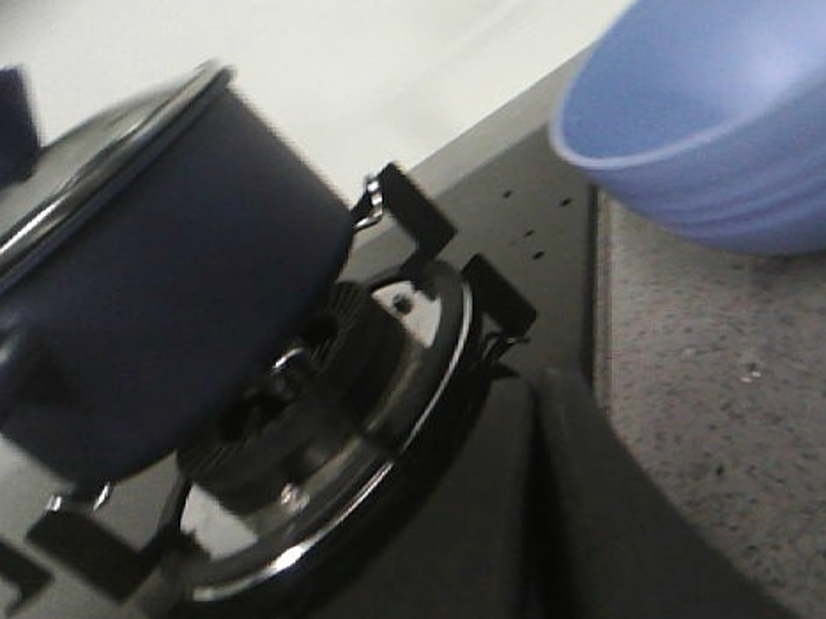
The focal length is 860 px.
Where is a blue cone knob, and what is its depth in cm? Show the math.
Pixel: (2, 131)
Edges: (5, 68), (5, 184)
Size in pixels = 184 - 68 = 116 px
Actual size ≈ 4.4 cm
Depth = focal length * actual size / size in pixels = 860 * 4.4 / 116 = 32.6 cm
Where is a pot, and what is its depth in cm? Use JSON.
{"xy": [156, 248], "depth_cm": 29.0}
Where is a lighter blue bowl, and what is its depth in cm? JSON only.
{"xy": [777, 57], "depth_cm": 33.0}
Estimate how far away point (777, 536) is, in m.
0.205
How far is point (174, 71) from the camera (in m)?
0.614
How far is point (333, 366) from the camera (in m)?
0.339
